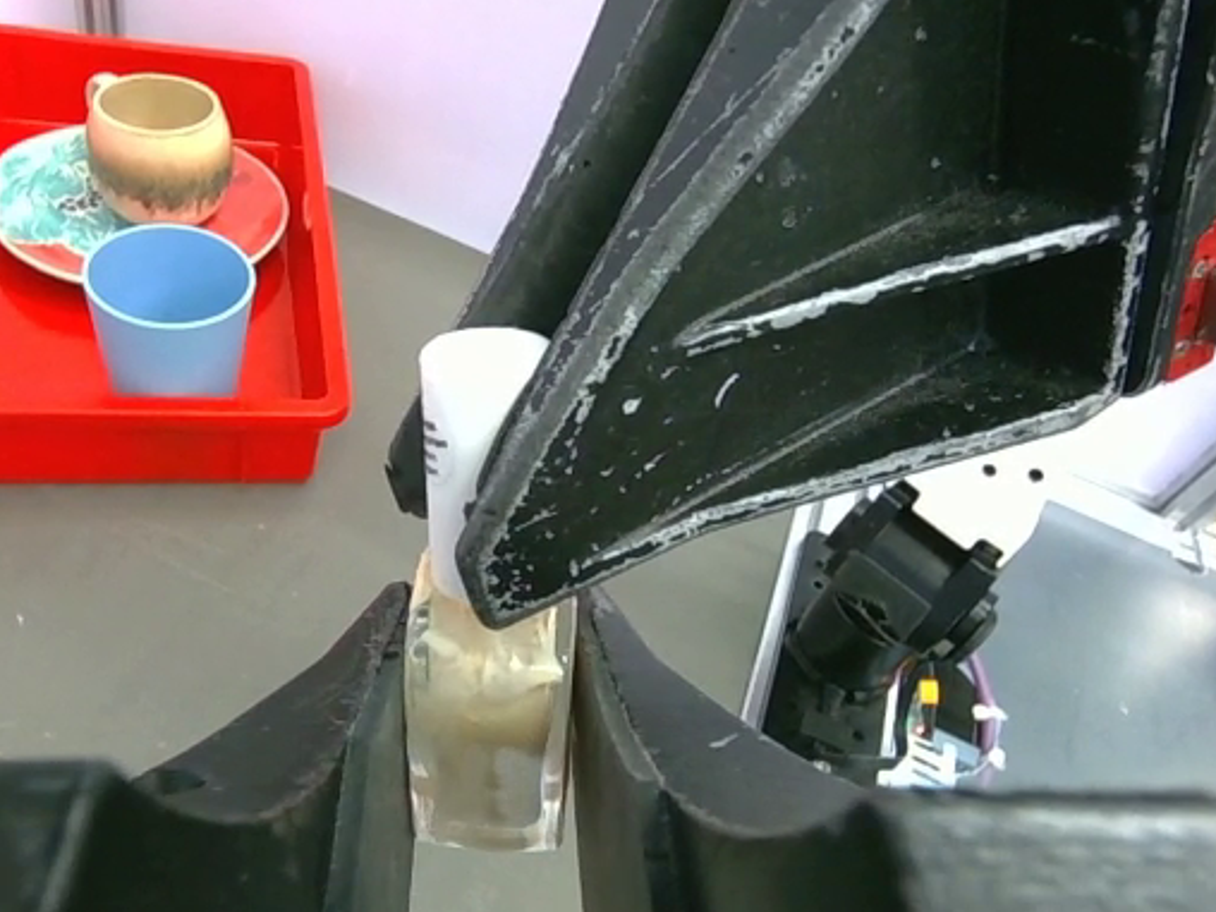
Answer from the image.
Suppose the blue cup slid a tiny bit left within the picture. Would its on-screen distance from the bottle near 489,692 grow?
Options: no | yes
yes
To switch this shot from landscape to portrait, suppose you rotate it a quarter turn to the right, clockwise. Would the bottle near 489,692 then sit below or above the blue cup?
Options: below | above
below
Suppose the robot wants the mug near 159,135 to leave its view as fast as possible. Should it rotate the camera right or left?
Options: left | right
right
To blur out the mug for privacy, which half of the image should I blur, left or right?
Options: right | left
left
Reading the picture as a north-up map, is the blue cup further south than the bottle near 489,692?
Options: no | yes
no
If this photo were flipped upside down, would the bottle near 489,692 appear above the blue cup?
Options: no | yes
yes
